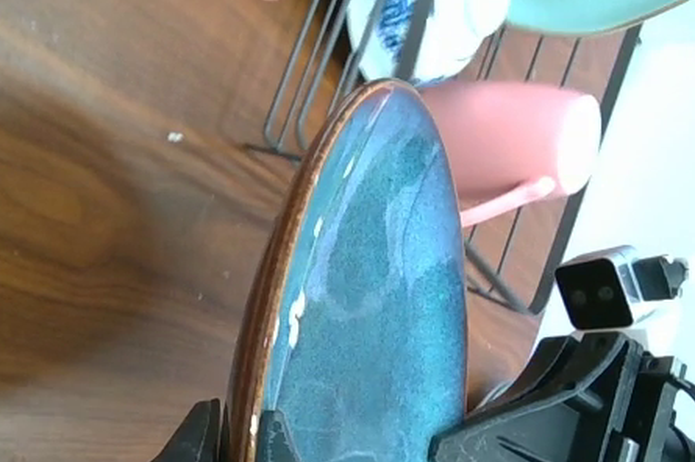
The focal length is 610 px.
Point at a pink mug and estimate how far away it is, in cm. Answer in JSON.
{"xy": [522, 141], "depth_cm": 37.1}
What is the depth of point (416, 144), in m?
0.21
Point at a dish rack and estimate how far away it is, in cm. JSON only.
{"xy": [317, 53], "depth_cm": 36.6}
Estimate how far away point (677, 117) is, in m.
0.81
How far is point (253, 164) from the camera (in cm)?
34.9
